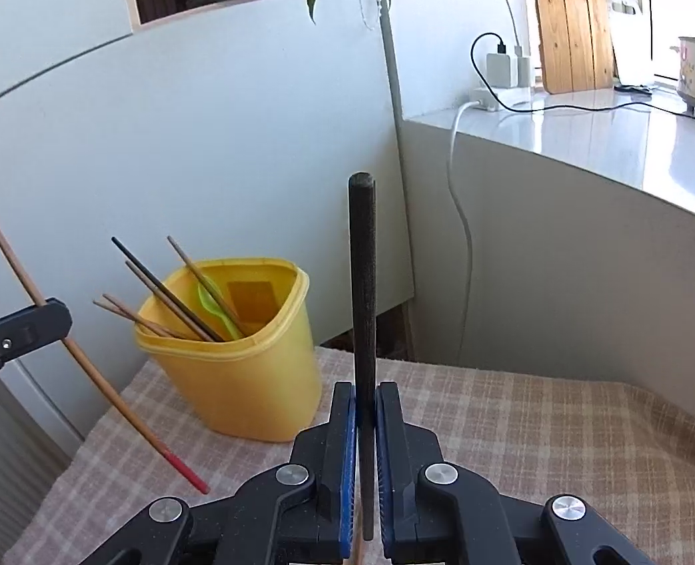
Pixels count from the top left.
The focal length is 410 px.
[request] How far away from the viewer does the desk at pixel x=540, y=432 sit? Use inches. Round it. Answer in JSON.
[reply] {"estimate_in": 12}
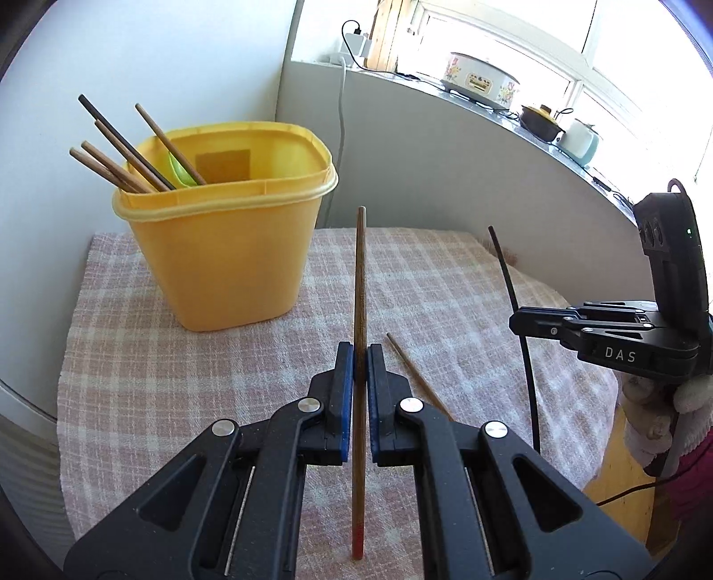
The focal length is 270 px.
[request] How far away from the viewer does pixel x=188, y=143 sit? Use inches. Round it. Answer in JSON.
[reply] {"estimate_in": 7}
